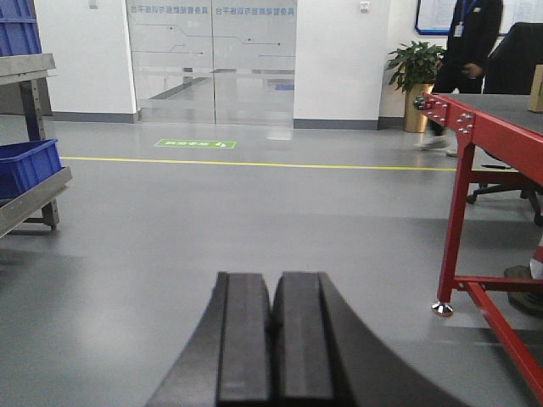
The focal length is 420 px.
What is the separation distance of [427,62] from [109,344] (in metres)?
4.018

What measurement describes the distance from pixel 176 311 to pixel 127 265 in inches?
17.43

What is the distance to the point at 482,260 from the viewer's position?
203.0cm

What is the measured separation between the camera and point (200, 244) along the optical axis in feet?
6.822

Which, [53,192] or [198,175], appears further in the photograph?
[198,175]

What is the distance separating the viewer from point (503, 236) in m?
2.320

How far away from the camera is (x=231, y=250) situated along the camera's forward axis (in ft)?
6.657

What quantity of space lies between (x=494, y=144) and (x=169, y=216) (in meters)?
1.735

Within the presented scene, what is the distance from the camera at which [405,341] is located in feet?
4.723

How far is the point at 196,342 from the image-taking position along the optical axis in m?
0.094

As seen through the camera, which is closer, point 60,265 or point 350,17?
point 60,265

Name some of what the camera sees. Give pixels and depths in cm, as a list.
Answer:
- red table (459, 203): 144.7 cm

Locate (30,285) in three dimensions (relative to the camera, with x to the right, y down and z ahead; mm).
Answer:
(-1017, 401, 1765)

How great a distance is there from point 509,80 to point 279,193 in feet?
5.038

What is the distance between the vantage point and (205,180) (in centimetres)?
298.3

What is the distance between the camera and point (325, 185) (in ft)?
9.807

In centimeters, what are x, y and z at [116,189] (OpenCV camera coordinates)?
(-104.7, -0.4, 281.9)
